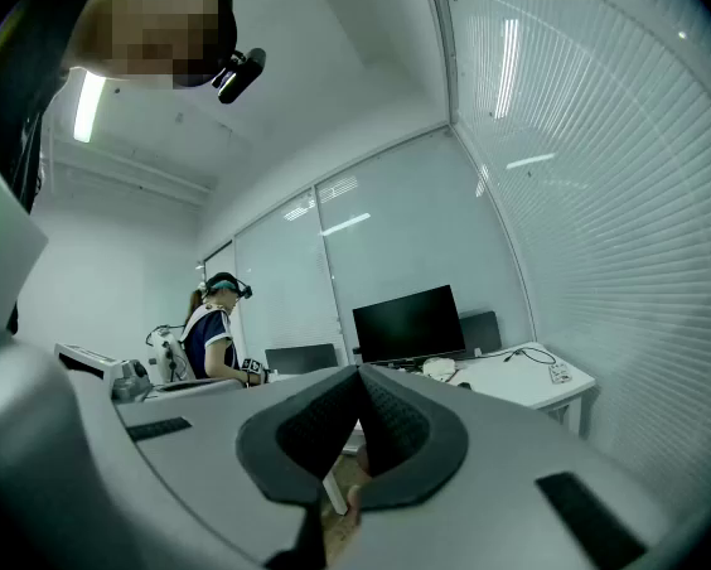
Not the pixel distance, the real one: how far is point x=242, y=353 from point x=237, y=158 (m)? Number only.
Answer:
2.64
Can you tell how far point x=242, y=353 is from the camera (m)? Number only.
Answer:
1.95
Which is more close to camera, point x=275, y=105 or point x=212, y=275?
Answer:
point x=275, y=105
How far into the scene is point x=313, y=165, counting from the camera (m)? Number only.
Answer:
1.59
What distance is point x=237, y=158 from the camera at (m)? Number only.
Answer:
2.16
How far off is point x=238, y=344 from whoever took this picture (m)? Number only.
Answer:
1.98
